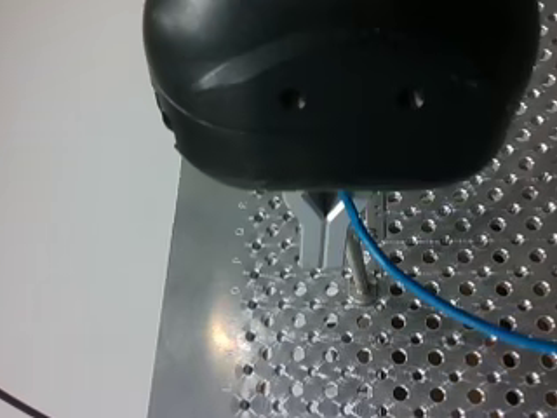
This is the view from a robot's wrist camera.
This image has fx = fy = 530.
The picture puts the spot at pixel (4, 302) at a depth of 14.9 inches.
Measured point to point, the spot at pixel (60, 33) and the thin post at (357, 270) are 14.1 inches apart.
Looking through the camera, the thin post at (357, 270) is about 11.7 inches away.
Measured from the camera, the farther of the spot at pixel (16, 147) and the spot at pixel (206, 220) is the spot at pixel (16, 147).
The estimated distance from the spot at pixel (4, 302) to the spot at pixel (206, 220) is 6.2 inches.
